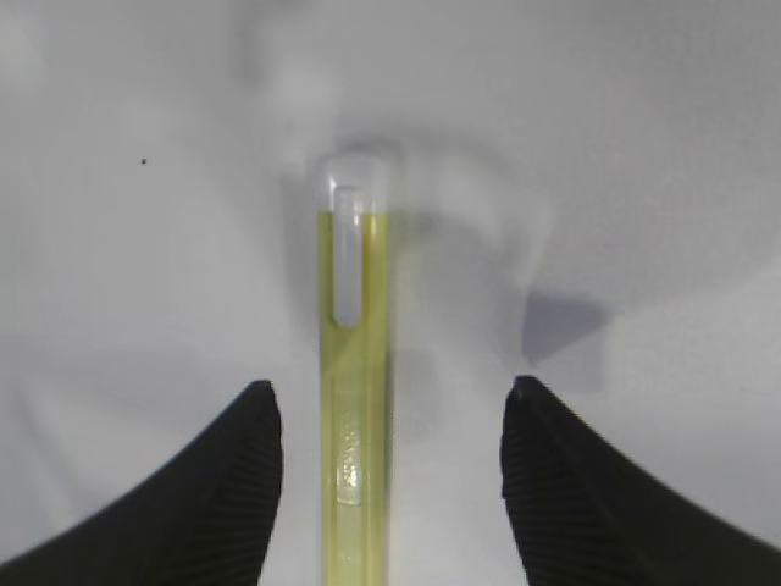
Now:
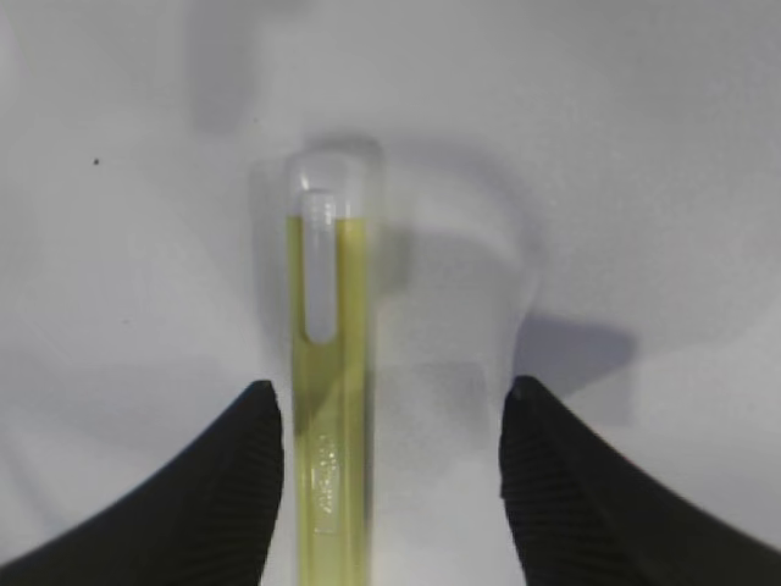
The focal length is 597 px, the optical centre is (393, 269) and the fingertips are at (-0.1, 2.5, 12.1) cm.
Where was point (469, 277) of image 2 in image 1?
[476, 261]
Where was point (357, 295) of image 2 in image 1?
[379, 281]
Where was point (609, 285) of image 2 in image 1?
[597, 266]
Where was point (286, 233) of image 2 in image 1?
[317, 228]
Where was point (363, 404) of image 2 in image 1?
[384, 383]
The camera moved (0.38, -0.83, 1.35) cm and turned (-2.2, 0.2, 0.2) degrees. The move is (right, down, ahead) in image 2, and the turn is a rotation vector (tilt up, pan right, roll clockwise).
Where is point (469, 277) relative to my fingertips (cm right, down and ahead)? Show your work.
Match in image 1: (476, 261)
Lens distortion: small
Corrected for the turn = (476, 261) rotated by (2.2, -0.2, -0.2) degrees = (474, 238)
Parallax in y = 238 − 277 = -39 px
Pixels from centre = 238 − 269 = -31 px
Depth = (focal length × move down − pixels from centre × move ahead) ÷ parallax = (597 × (-0.83) − (-31) × 1.35) ÷ (-39) = (-495.51 − (-41.85)) ÷ (-39) = -453.66 ÷ (-39) = 11.6 cm
Right of the camera = (x − centre x) × depth ÷ focal length = (469 − 393) × 11.6 ÷ 597 = 1.5 cm
Down from the camera = (y − centre y) × depth ÷ focal length = (277 − 269) × 11.6 ÷ 597 = 0.2 cm
Offset = (right, down, depth) − fingertips = (1.5, 0.2, 11.6) − (-0.1, 2.5, 12.1) = (1.6, -2.3, -0.5) cm
Would closing now pinch that exact spot? no
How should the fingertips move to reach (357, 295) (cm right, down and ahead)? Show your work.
Match in image 1: (379, 281)
Lens distortion: small
Corrected for the turn = (379, 281) rotated by (2.2, -0.2, -0.2) degrees = (377, 258)
Parallax in y = 258 − 295 = -37 px
Pixels from centre = 258 − 269 = -11 px
Depth = (focal length × move down − pixels from centre × move ahead) ÷ parallax = (597 × (-0.83) − (-11) × 1.35) ÷ (-37) = (-495.51 − (-14.85)) ÷ (-37) = -480.66 ÷ (-37) = 13.0 cm
Right of the camera = (x − centre x) × depth ÷ focal length = (357 − 393) × 13.0 ÷ 597 = -0.8 cm
Down from the camera = (y − centre y) × depth ÷ focal length = (295 − 269) × 13.0 ÷ 597 = 0.6 cm
Offset = (right, down, depth) − fingertips = (-0.8, 0.6, 13.0) − (-0.1, 2.5, 12.1) = (-0.7, -1.9, 0.9) cm
Would closing now pinch that exact spot? no
